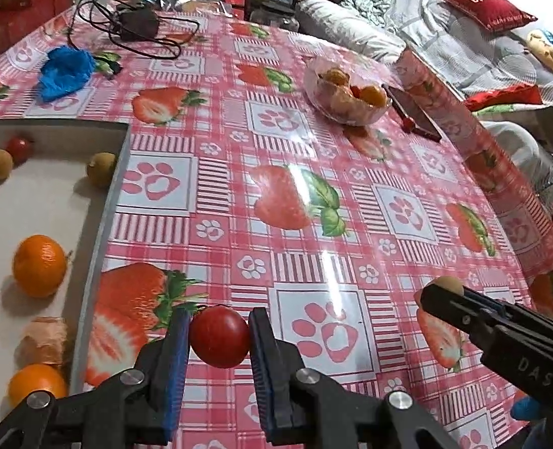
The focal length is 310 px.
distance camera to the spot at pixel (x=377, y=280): 24.2 cm.
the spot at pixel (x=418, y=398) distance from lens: 18.7 cm.
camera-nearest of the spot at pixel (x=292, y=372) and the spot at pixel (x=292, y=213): The spot at pixel (x=292, y=372).
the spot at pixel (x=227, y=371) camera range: 16.3 cm.
